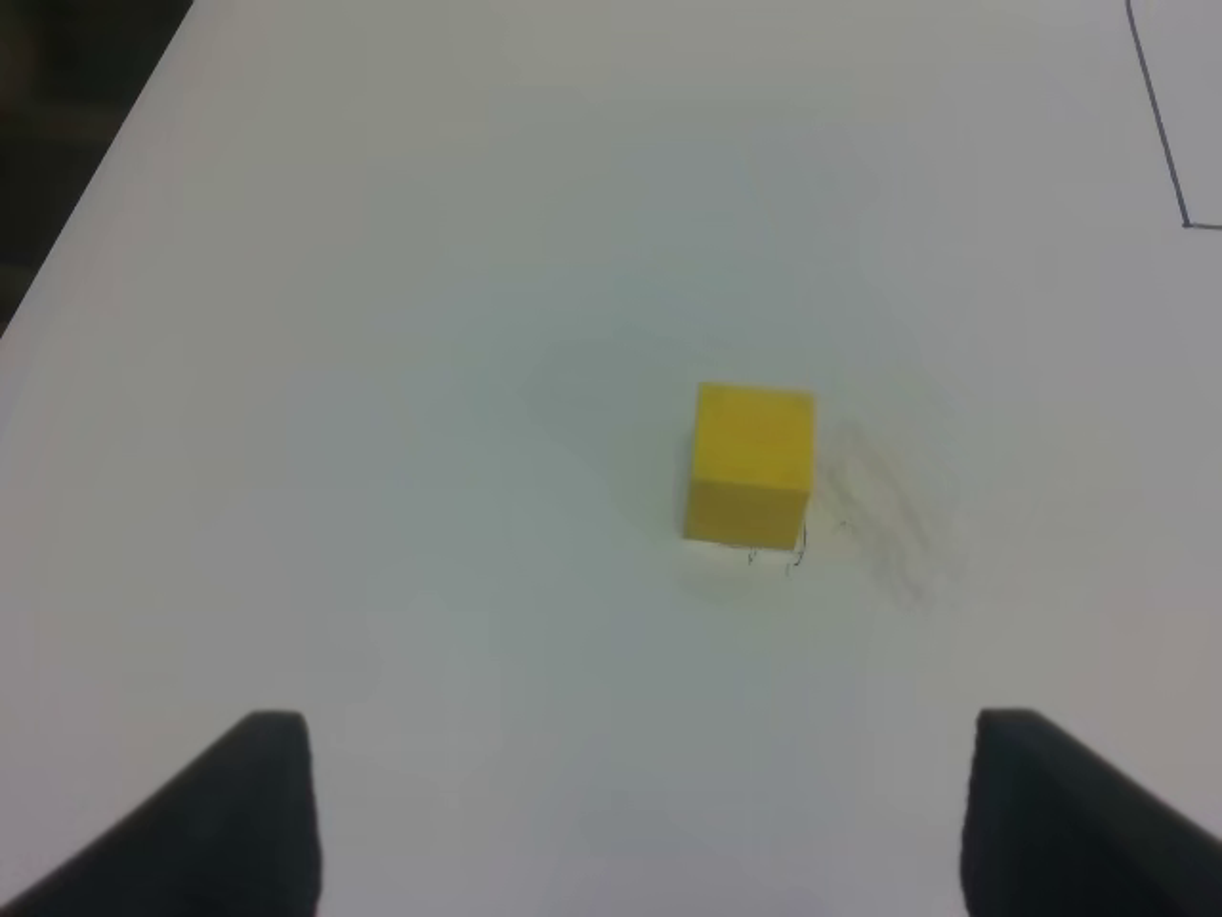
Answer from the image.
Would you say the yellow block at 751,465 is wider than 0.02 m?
yes
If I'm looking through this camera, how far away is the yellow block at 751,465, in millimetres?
374 mm
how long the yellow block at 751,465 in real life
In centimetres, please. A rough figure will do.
6 cm
